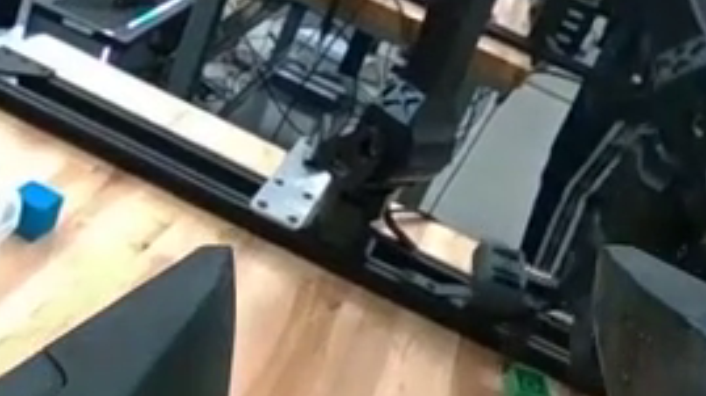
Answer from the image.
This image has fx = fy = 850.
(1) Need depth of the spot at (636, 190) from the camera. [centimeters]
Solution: about 56.9 cm
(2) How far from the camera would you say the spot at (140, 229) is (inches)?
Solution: about 28.0 in
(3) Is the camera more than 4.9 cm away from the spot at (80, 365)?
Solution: yep
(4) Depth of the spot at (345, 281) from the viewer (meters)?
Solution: about 0.766 m
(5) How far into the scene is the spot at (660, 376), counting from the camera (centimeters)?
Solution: about 9.0 cm
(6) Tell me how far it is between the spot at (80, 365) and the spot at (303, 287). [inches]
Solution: about 26.1 in
